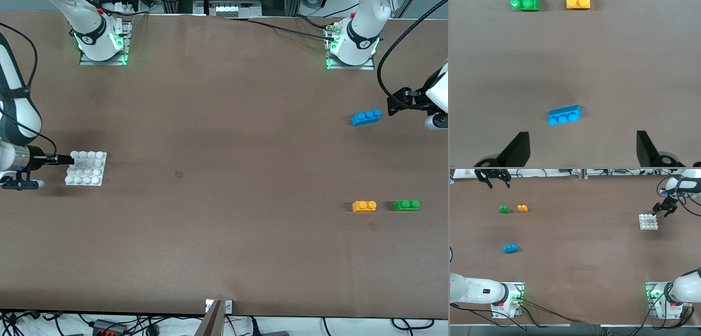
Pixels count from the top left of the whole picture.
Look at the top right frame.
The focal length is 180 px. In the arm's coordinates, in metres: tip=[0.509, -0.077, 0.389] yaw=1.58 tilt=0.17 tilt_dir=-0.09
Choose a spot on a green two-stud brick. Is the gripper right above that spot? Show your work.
Green two-stud brick: at (524, 3)
Spot straight below the gripper: (593, 52)
Error right in the image ≈ -0.178 m
Error up in the image ≈ 0.145 m
Image right, in the arm's axes = (cos(yaw), sin(yaw)) = (cos(1.58), sin(1.58)) = (-0.009, 1.000)
Image up, in the arm's axes = (-sin(yaw), cos(yaw)) = (-1.000, -0.009)
Move = error right × image right + error up × image up = -0.178 × (-0.009, 1.000) + 0.145 × (-1.000, -0.009) = (-0.143, -0.179) m
Goal = tip + move = (0.509, -0.077) + (-0.143, -0.179) = (0.366, -0.256) m
Distance to move = √((-0.143)² + (-0.179)²) = 0.229 m
Lined up (within 0.02 m)? 0.229 ≥ 0.02, so no
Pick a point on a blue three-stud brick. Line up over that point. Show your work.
Blue three-stud brick: at (564, 115)
Spot straight below the gripper: (593, 52)
Error right in the image ≈ -0.096 m
Error up in the image ≈ -0.190 m
Image right, in the arm's axes = (cos(yaw), sin(yaw)) = (cos(1.58), sin(1.58)) = (-0.009, 1.000)
Image up, in the arm's axes = (-sin(yaw), cos(yaw)) = (-1.000, -0.009)
Move = error right × image right + error up × image up = -0.096 × (-0.009, 1.000) + (-0.190) × (-1.000, -0.009) = (0.191, -0.094) m
Goal = tip + move = (0.509, -0.077) + (0.191, -0.094) = (0.700, -0.171) m
Distance to move = √(0.191² + (-0.094)²) = 0.213 m
Lined up before the move (within 0.02 m)? 0.213 ≥ 0.02, so no
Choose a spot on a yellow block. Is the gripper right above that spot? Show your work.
Yellow block: at (578, 2)
Spot straight below the gripper: (593, 52)
Error right in the image ≈ -0.036 m
Error up in the image ≈ 0.143 m
Image right, in the arm's axes = (cos(yaw), sin(yaw)) = (cos(1.58), sin(1.58)) = (-0.009, 1.000)
Image up, in the arm's axes = (-sin(yaw), cos(yaw)) = (-1.000, -0.009)
Move = error right × image right + error up × image up = -0.036 × (-0.009, 1.000) + 0.143 × (-1.000, -0.009) = (-0.143, -0.037) m
Goal = tip + move = (0.509, -0.077) + (-0.143, -0.037) = (0.366, -0.114) m
Distance to move = √((-0.143)² + (-0.037)²) = 0.148 m
Lined up (within 0.02 m)? 0.148 ≥ 0.02, so no
